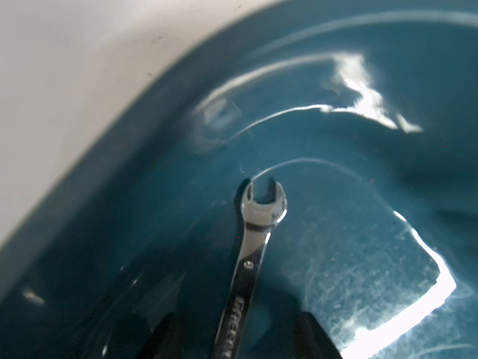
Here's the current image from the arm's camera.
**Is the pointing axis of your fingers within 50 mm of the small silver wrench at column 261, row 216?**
yes

